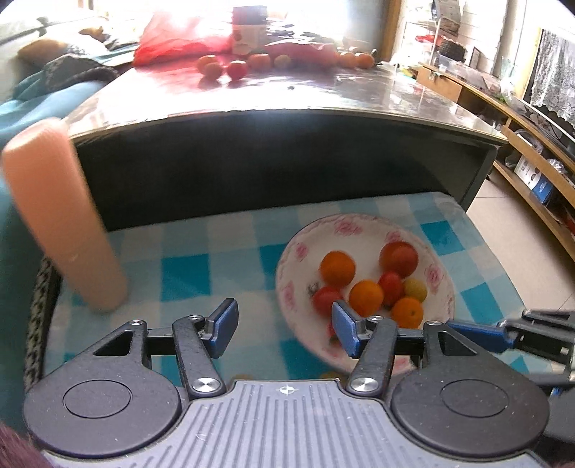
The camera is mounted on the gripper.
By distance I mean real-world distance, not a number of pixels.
Between the spot at pixel (363, 217) and the spot at pixel (318, 154), what's the distance? Roughly is fine. Say it as you would aloud.

three inches

does the spot at pixel (363, 217) exceed 22 inches in distance from the camera
(Y/N)

N

How long would a straight line from the spot at pixel (346, 53) to the spot at pixel (382, 152) be? Roughly is fine. Say it as you would aloud.

thirteen inches

Estimate how far from the lens the spot at pixel (310, 40) is. Roughly is fine. Say it as you would aloud.

nineteen inches

Give the depth of the spot at pixel (382, 152) relative to the camera. Roughly is fine. Say it as you would aloud.

twelve inches

Next: the spot at pixel (318, 154) or the spot at pixel (346, 53), which is closer to the camera?

the spot at pixel (318, 154)

